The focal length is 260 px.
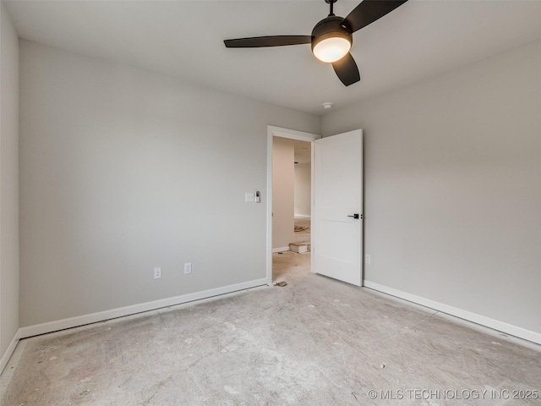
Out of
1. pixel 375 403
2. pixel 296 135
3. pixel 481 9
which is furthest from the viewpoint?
pixel 296 135

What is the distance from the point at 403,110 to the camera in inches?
117

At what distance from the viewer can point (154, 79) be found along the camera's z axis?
2.68 metres

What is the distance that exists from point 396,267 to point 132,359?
280cm

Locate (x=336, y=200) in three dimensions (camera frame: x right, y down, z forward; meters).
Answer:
(0.93, -0.04, 3.67)

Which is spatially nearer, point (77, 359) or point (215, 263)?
point (77, 359)

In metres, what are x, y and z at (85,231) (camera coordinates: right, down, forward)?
(-1.69, 0.26, 2.35)

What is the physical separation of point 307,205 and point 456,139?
862cm

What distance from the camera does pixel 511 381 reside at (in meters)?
1.67

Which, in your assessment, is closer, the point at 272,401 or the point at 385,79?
the point at 272,401

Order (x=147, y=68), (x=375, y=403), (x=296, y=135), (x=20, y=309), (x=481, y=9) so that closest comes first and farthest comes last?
(x=375, y=403) → (x=481, y=9) → (x=20, y=309) → (x=147, y=68) → (x=296, y=135)

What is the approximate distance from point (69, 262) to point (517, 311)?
12.9ft

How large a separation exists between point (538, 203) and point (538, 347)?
1.14 m

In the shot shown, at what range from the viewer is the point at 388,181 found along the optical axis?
3.16 metres

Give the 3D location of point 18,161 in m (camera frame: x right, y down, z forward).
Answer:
(-2.04, -0.33, 2.08)

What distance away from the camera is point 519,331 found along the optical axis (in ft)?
7.13

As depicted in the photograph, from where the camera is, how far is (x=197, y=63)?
2.47 metres

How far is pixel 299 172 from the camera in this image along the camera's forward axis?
11484 mm

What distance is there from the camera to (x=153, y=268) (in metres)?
2.69

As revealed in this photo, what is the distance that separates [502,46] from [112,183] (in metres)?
3.67

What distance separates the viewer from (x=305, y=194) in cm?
1125

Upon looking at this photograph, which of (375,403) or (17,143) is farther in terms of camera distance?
(17,143)

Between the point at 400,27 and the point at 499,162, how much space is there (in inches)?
57.9
